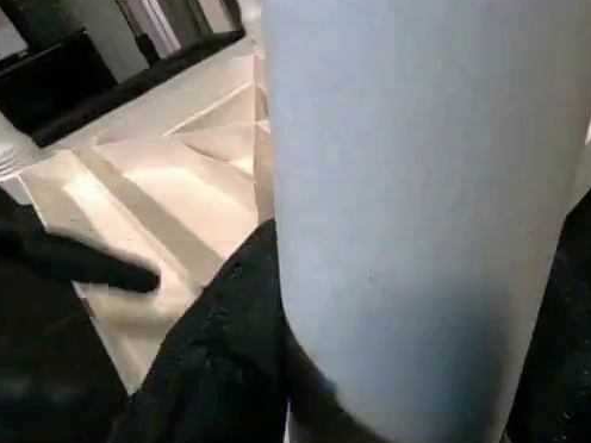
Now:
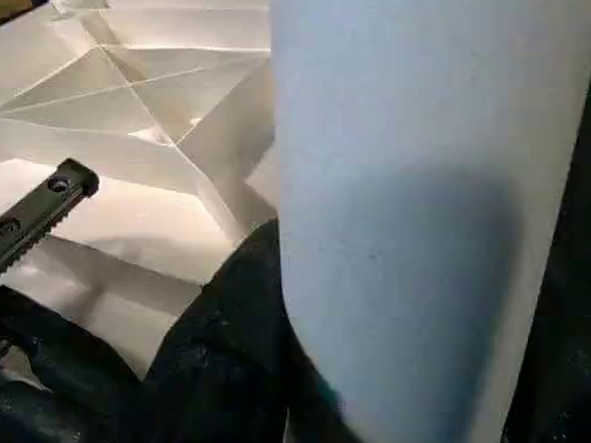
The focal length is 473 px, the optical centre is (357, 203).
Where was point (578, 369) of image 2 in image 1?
on the gripper
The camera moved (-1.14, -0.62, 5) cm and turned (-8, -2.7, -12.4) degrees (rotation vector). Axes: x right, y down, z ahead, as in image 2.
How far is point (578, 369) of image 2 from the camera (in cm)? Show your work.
Match in image 1: it moves with the camera, so can't triangulate
Estimated depth ≈ 6.5 cm
